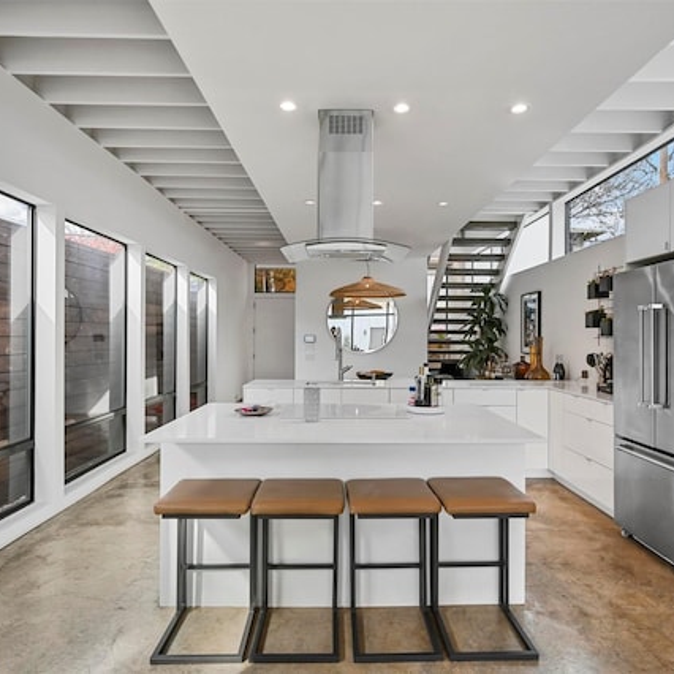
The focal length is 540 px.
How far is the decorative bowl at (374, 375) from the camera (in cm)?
595.3
